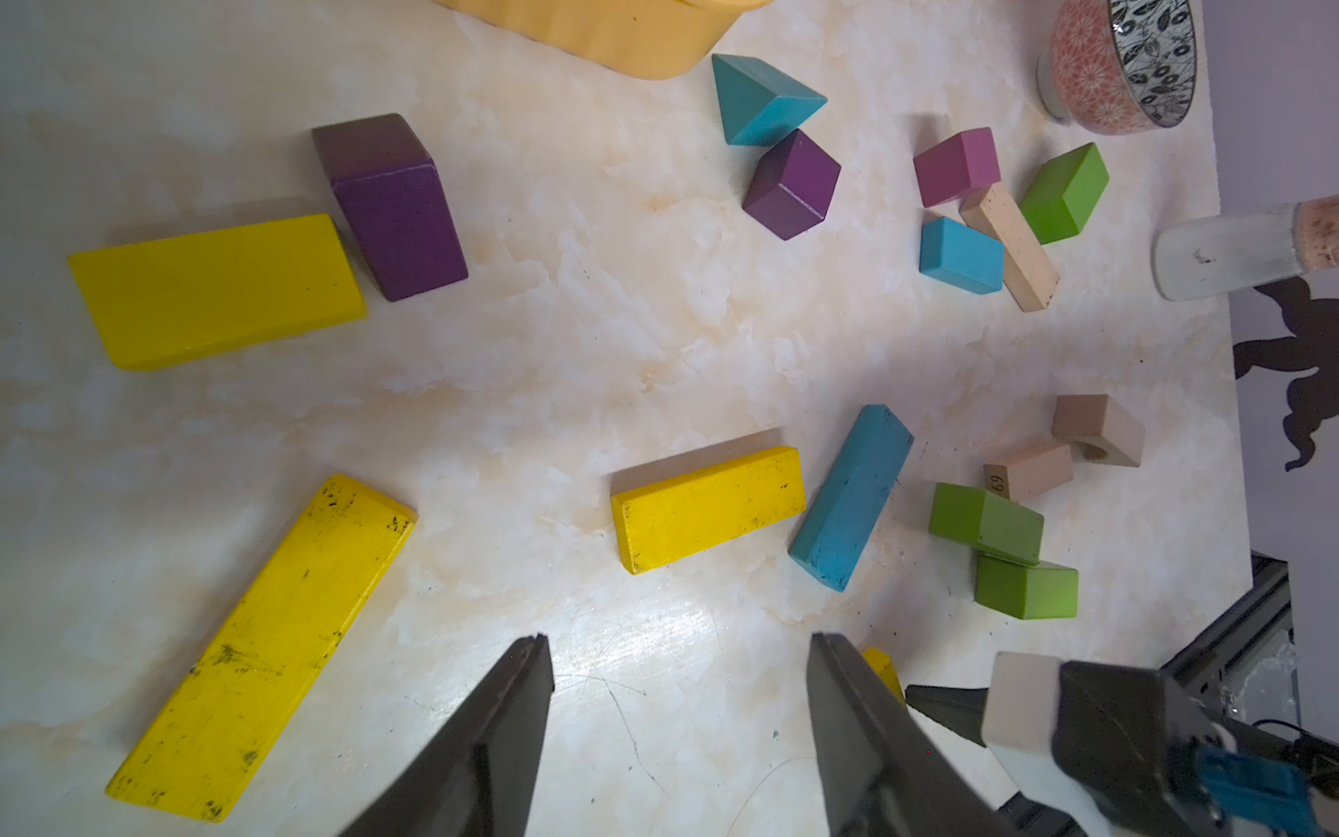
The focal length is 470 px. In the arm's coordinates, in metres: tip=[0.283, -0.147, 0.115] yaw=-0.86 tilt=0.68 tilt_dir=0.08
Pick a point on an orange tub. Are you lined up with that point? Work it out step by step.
Orange tub: pixel (648, 39)
Where the gripper would land if lowered vertically: (566, 550)
Offset right in the image ≈ 0.022 m
Offset up in the image ≈ 0.183 m
Image right, in the arm's axes = (cos(yaw), sin(yaw)) = (cos(-0.86), sin(-0.86)) = (0.652, -0.758)
Image up, in the arm's axes = (-sin(yaw), cos(yaw)) = (0.758, 0.652)
Move = offset right × image right + offset up × image up = 0.022 × (0.652, -0.758) + 0.183 × (0.758, 0.652) = (0.153, 0.103) m
Target = tip + move = (0.283, -0.147) + (0.153, 0.103) = (0.436, -0.044) m
Distance to move = √(0.153² + 0.103²) = 0.184 m
Lined up (within 0.02 m)? 0.184 ≥ 0.02, so no
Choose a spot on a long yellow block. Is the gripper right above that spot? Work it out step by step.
Long yellow block: pixel (188, 768)
Where the gripper would land if lowered vertically: (566, 550)
Offset right in the image ≈ -0.107 m
Offset up in the image ≈ -0.041 m
Image right, in the arm's axes = (cos(yaw), sin(yaw)) = (cos(-0.86), sin(-0.86)) = (0.652, -0.758)
Image up, in the arm's axes = (-sin(yaw), cos(yaw)) = (0.758, 0.652)
Move = offset right × image right + offset up × image up = -0.107 × (0.652, -0.758) + (-0.041) × (0.758, 0.652) = (-0.101, 0.054) m
Target = tip + move = (0.283, -0.147) + (-0.101, 0.054) = (0.182, -0.093) m
Distance to move = √((-0.101)² + 0.054²) = 0.115 m
Lined up (within 0.02 m)? 0.115 ≥ 0.02, so no
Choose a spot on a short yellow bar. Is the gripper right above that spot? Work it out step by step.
Short yellow bar: pixel (690, 513)
Where the gripper would land if lowered vertically: (566, 550)
Offset right in the image ≈ 0.049 m
Offset up in the image ≈ 0.013 m
Image right, in the arm's axes = (cos(yaw), sin(yaw)) = (cos(-0.86), sin(-0.86)) = (0.652, -0.758)
Image up, in the arm's axes = (-sin(yaw), cos(yaw)) = (0.758, 0.652)
Move = offset right × image right + offset up × image up = 0.049 × (0.652, -0.758) + 0.013 × (0.758, 0.652) = (0.042, -0.029) m
Target = tip + move = (0.283, -0.147) + (0.042, -0.029) = (0.325, -0.176) m
Distance to move = √(0.042² + (-0.029)²) = 0.051 m
Lined up (within 0.02 m)? 0.051 ≥ 0.02, so no
